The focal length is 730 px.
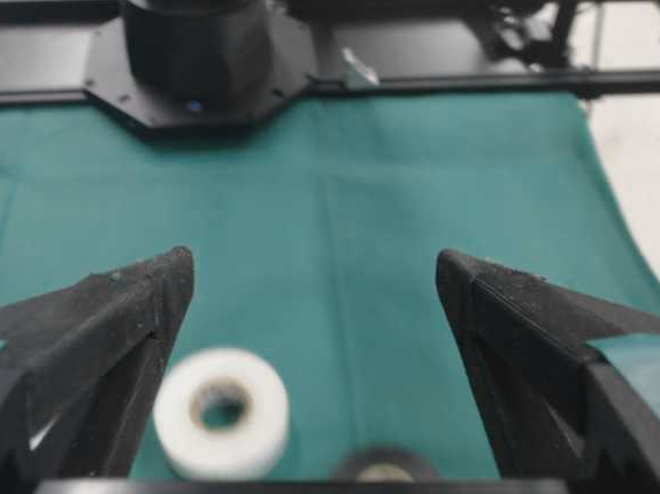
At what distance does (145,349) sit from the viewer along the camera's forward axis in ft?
0.46

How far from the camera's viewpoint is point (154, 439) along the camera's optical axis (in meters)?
0.43

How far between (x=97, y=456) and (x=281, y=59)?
581mm

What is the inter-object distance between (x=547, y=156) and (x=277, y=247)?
9.95 inches

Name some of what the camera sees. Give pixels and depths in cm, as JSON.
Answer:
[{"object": "white tape", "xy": [224, 411], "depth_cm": 44.2}, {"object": "black tape", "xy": [385, 463], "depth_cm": 40.5}]

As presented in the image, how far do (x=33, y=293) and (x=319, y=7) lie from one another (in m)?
0.45

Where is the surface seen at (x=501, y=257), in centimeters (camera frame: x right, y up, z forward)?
(12.6, -0.8, 54.2)

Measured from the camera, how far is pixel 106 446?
0.415 ft

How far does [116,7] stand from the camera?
74.3cm

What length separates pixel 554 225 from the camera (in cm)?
56.8

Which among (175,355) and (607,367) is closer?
(607,367)

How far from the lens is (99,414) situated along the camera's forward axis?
5.18 inches

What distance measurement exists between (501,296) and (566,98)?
61.2 cm

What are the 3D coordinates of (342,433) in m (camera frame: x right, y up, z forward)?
(0.007, -0.111, 0.437)

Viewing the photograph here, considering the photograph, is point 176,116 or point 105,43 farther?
point 105,43

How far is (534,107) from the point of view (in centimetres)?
67.4

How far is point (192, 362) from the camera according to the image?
443 mm

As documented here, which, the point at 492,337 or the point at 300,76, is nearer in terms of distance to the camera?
the point at 492,337
